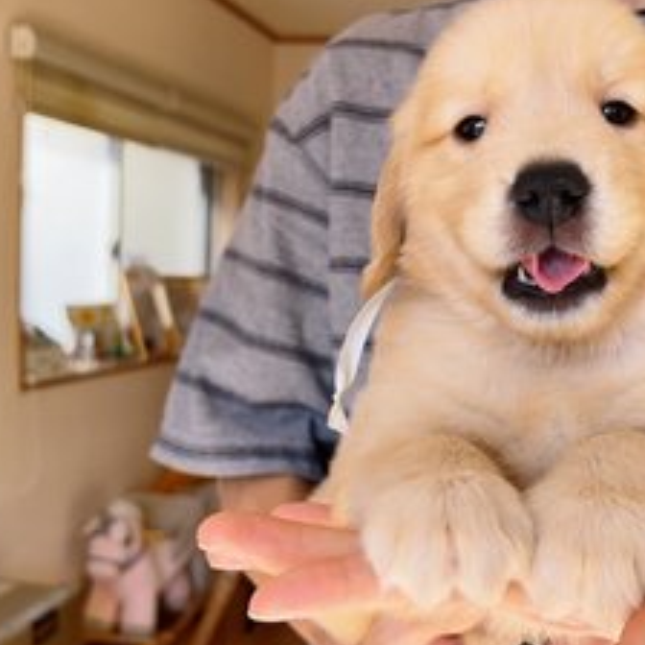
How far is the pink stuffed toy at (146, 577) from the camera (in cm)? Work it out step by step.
Endpoints: (133, 497), (133, 639)
Actual span ≈ 27.5 cm
Span in pixels = 639 − 497 = 142 px
Focal length ≈ 970 px
Depth = focal length × actual span ÷ span in pixels = 970 × 27.5 ÷ 142 = 187.9 cm
